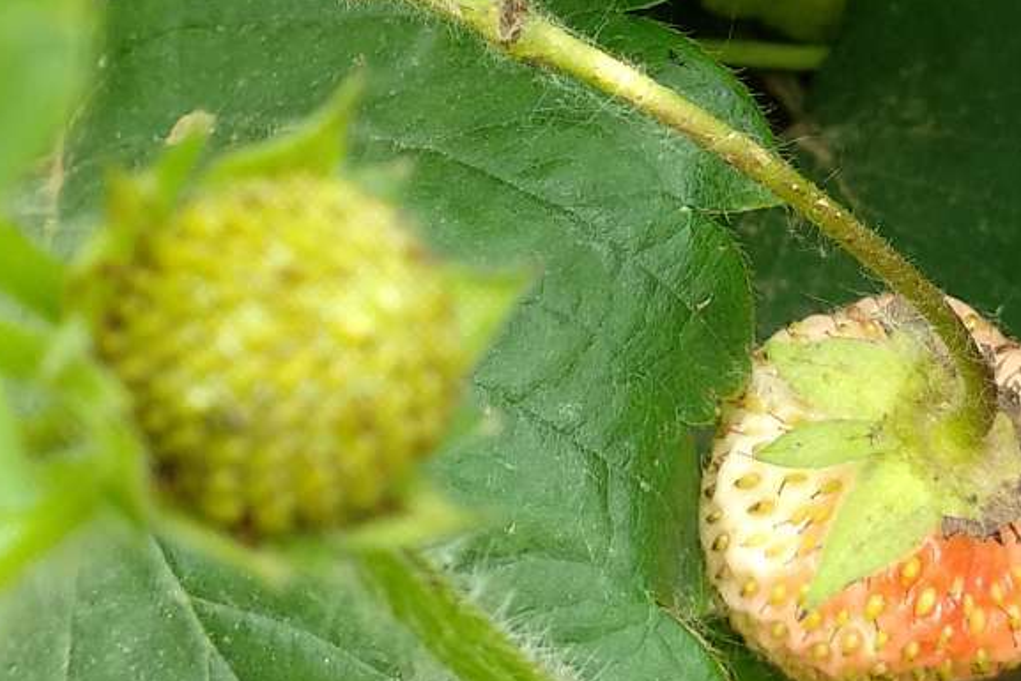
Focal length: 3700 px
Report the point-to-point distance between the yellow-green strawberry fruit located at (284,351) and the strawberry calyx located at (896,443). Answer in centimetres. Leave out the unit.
8
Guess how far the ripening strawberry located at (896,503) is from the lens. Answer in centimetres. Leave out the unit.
23
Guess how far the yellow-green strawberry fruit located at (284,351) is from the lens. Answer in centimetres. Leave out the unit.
15
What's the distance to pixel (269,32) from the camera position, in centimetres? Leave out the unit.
24
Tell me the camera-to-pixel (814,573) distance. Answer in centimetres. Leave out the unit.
23
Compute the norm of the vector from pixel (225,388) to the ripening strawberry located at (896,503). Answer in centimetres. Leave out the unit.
8
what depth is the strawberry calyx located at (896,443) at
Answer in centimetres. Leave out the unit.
23
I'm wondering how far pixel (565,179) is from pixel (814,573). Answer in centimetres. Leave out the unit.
3
